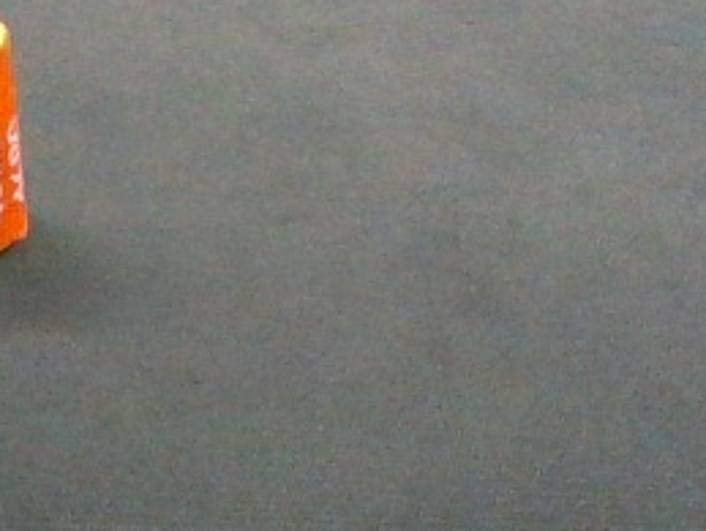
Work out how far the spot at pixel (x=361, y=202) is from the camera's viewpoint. approx. 16.9 in
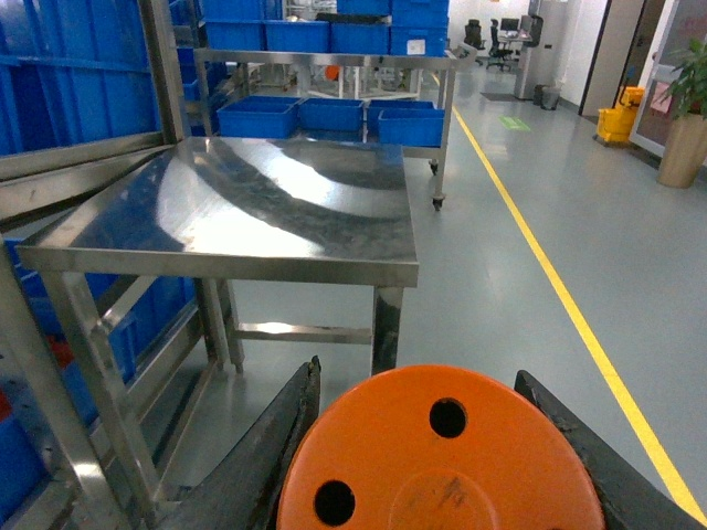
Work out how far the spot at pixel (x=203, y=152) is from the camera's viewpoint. approx. 40.6 in
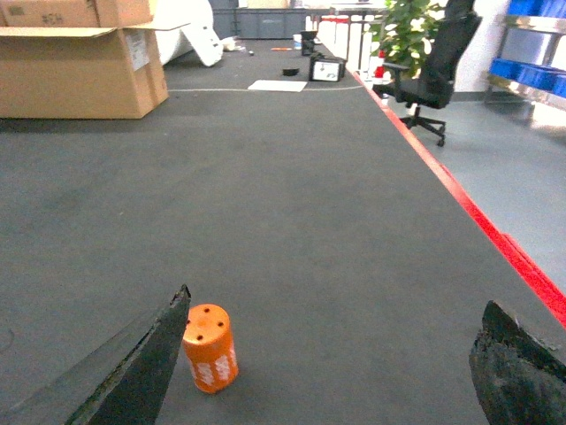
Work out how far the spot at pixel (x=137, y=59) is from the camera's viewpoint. approx. 41.2 in
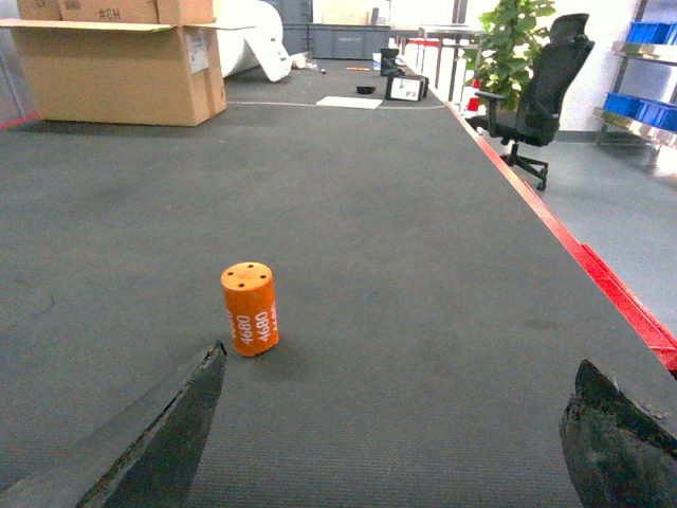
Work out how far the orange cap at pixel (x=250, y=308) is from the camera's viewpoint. approx. 14.8 in
